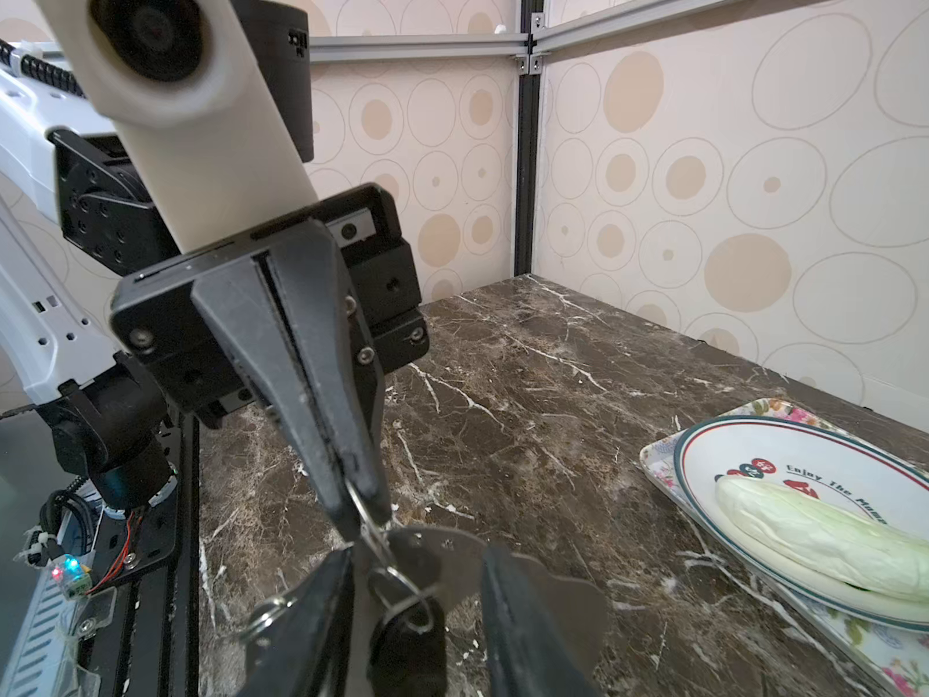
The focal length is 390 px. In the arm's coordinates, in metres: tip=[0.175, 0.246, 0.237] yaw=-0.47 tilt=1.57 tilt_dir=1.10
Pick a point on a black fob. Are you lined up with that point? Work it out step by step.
Black fob: pixel (404, 646)
Going straight down, the gripper lands at: (417, 568)
Gap right in the picture ≈ -0.004 m
Gap up in the picture ≈ -0.012 m
Picture right, in the arm's axes = (cos(yaw), sin(yaw)) = (cos(-0.47), sin(-0.47)) = (0.892, -0.453)
Picture up, in the arm's axes = (-sin(yaw), cos(yaw)) = (0.453, 0.892)
Move = gap right × picture right + gap up × picture up = -0.004 × (0.892, -0.453) + (-0.012) × (0.453, 0.892) = (-0.009, -0.009) m
Target = tip + move = (0.175, 0.246) + (-0.009, -0.009) = (0.166, 0.237) m
Distance to move = √((-0.009)² + (-0.009)²) = 0.013 m
Lined up (within 0.02 m)? 0.013 < 0.02, so yes
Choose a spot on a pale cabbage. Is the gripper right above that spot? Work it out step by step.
Pale cabbage: pixel (836, 543)
Going straight down, the gripper lands at: (417, 568)
Gap right in the picture ≈ 0.281 m
Gap up in the picture ≈ 0.125 m
Picture right, in the arm's axes = (cos(yaw), sin(yaw)) = (cos(-0.47), sin(-0.47)) = (0.892, -0.453)
Picture up, in the arm's axes = (-sin(yaw), cos(yaw)) = (0.453, 0.892)
Move = gap right × picture right + gap up × picture up = 0.281 × (0.892, -0.453) + 0.125 × (0.453, 0.892) = (0.307, -0.016) m
Target = tip + move = (0.175, 0.246) + (0.307, -0.016) = (0.482, 0.230) m
Distance to move = √(0.307² + (-0.016)²) = 0.307 m
Lined up (within 0.02 m)? 0.307 ≥ 0.02, so no
